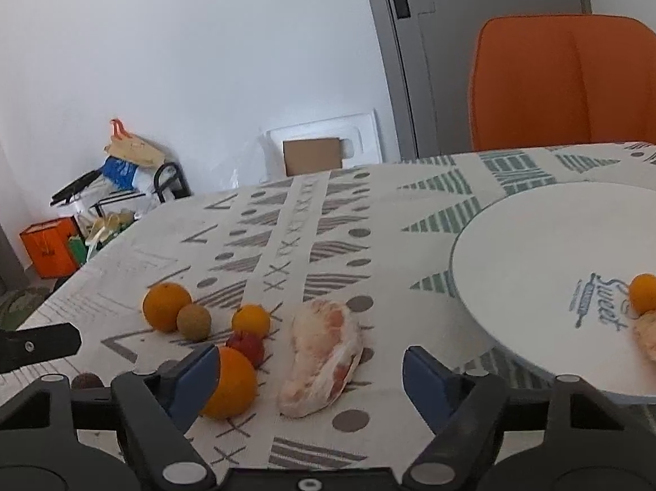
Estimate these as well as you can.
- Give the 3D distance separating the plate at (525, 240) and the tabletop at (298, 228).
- 21 cm
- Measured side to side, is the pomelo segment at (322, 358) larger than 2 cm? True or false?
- true
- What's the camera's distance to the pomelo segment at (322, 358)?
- 22 cm
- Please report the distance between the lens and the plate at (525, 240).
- 26 cm
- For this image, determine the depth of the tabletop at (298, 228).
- 40 cm
